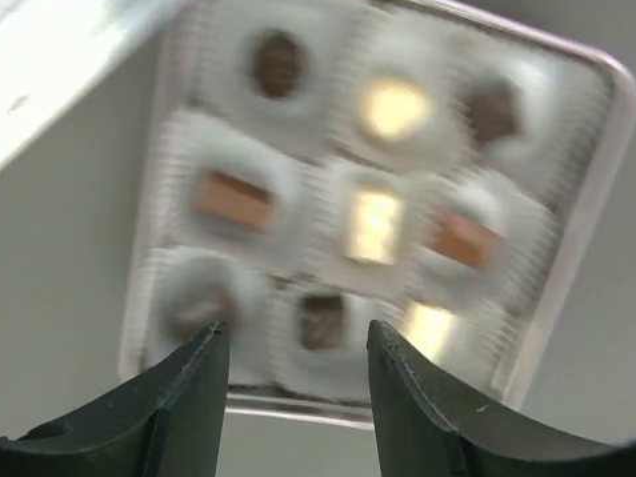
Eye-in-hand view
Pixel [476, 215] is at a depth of 25.8 centimeters.
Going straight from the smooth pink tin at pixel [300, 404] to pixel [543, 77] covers 19.3 centimeters.
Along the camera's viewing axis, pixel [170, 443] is 8.2 centimeters out.
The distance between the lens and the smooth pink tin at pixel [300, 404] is 26.3 centimeters.
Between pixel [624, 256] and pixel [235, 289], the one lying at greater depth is pixel [624, 256].
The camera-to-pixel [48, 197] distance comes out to 24.3 centimeters.
